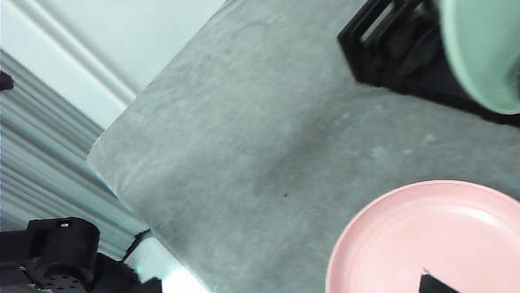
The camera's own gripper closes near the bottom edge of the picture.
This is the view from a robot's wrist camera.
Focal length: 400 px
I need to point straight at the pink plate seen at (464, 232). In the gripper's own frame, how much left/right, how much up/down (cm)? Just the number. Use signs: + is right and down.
[+16, +10]
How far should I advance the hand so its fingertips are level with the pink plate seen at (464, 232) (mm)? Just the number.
239
